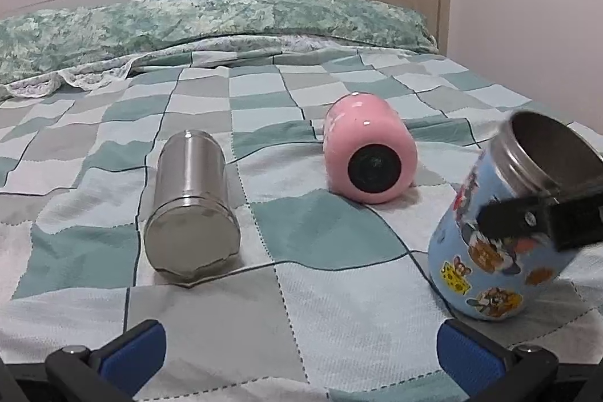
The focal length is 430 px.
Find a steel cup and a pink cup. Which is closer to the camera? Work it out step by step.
Steel cup: pixel (192, 214), depth ≈ 26.6 cm
Pink cup: pixel (370, 157), depth ≈ 35.8 cm
Compare the depths: 26.6 < 35.8
Closer to the camera: steel cup
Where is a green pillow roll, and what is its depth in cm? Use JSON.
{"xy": [191, 20], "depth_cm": 92.2}
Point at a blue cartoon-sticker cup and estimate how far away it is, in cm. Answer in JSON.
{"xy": [489, 277], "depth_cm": 21.9}
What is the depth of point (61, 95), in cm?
76.4
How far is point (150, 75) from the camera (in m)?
0.82
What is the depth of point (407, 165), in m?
0.37
